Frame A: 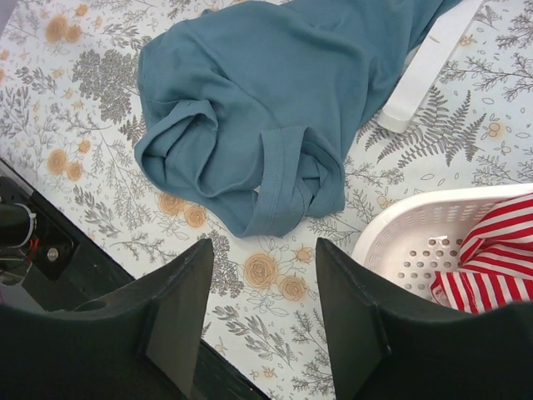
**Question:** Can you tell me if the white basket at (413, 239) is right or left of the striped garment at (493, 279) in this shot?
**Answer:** left

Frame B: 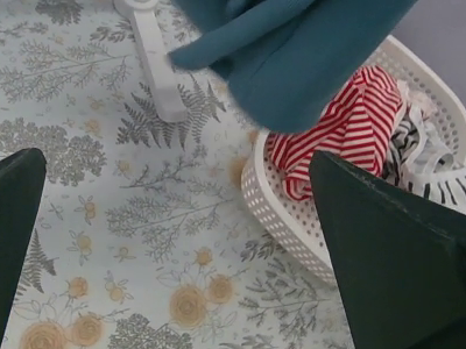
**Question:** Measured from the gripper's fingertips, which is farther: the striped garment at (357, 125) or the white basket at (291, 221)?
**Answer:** the striped garment

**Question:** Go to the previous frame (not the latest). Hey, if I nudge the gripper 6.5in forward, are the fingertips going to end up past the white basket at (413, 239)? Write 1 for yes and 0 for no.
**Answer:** 1

